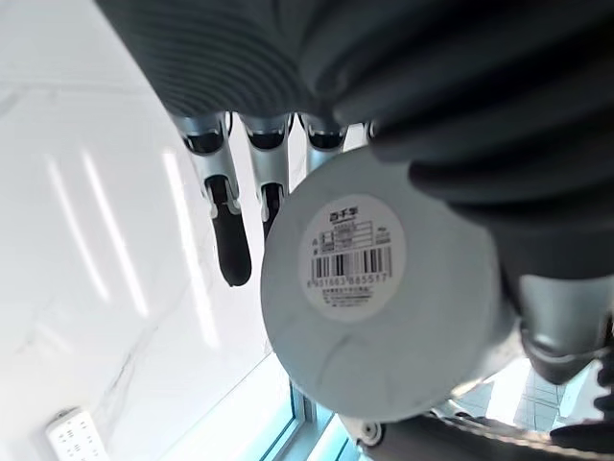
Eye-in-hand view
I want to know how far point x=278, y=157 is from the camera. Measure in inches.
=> 5.5 in
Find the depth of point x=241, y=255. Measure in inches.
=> 5.7 in
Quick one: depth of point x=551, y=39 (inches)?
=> 1.6 in
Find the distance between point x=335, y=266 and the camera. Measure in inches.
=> 3.6 in
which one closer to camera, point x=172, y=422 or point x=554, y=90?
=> Point x=554, y=90
